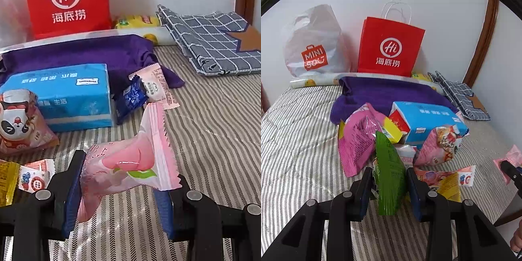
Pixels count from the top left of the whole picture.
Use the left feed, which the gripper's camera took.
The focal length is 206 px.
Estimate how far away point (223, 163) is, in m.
0.19
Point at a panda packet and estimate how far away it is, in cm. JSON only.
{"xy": [18, 120], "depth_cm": 17.9}
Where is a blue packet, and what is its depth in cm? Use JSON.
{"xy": [131, 97], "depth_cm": 26.8}
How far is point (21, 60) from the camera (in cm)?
46.6
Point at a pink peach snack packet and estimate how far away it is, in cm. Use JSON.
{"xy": [131, 161], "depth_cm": 9.7}
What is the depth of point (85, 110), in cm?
23.9
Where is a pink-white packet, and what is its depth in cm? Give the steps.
Position in the image: (155, 85)
Endpoints: (145, 67), (165, 109)
Span in the image = √((165 - 145)² + (109 - 67)²) = 47 px
True span ≈ 7.1 cm
Distance = focal length · true span / span in the image = 206 · 7.1 / 47 = 31.1 cm
